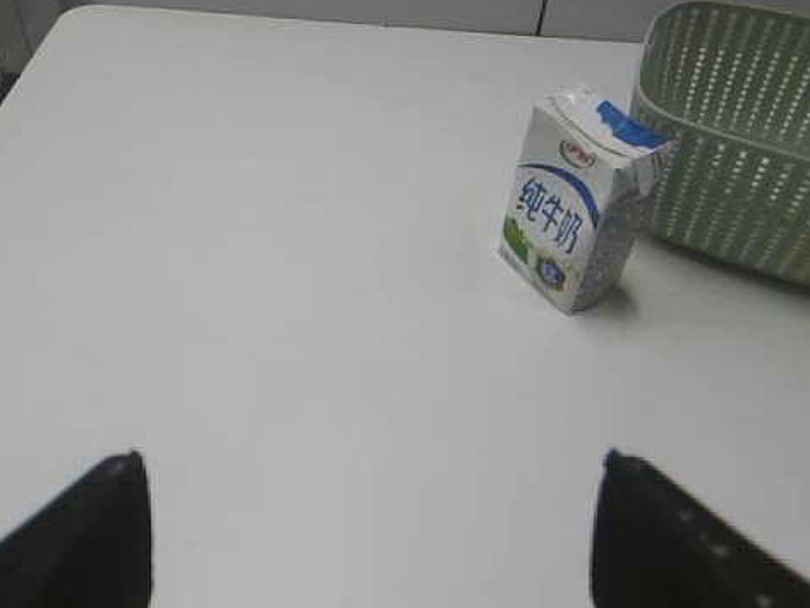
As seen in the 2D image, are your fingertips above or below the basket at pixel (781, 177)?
below

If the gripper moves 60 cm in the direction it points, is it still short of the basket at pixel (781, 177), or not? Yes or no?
no

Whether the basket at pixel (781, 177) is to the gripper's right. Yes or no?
yes

